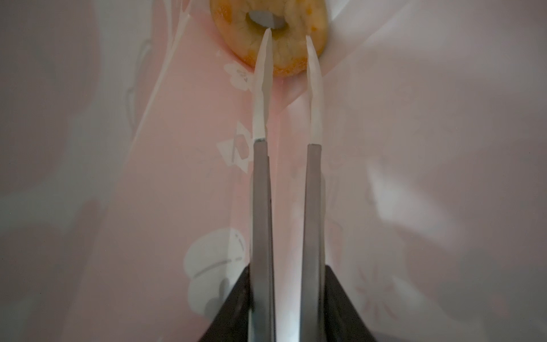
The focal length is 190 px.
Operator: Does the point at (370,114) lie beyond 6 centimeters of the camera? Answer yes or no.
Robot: yes
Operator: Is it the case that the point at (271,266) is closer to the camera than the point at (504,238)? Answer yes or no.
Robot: yes
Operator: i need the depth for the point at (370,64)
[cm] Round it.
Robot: 15 centimeters
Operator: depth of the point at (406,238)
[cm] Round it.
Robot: 13 centimeters
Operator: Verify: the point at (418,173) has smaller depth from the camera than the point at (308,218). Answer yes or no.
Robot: no
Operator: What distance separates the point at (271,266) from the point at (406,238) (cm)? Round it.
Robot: 10 centimeters
